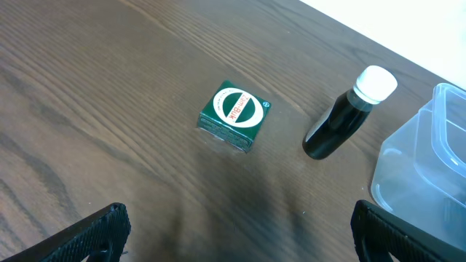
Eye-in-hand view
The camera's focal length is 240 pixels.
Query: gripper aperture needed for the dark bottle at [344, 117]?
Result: 1.3 inches
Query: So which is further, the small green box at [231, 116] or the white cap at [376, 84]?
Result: The small green box
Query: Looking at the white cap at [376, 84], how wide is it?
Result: 1.2 inches
